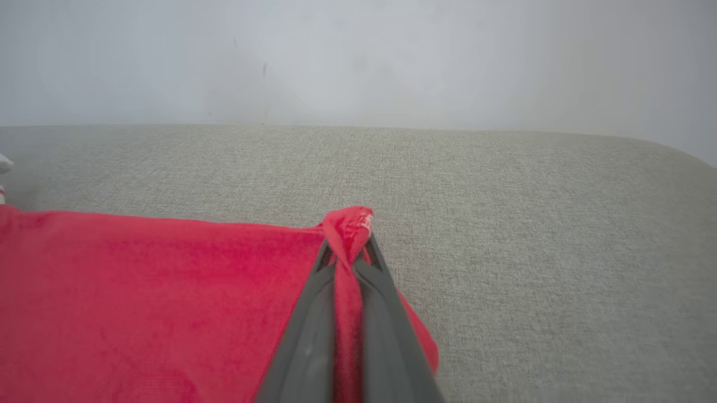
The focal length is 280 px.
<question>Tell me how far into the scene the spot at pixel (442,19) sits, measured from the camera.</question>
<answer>The spot at pixel (442,19) appears at a camera distance of 332 millimetres.</answer>
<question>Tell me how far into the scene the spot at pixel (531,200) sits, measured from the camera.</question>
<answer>The spot at pixel (531,200) appears at a camera distance of 205 millimetres.</answer>
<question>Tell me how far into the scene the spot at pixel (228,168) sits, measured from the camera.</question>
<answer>The spot at pixel (228,168) appears at a camera distance of 224 millimetres.</answer>
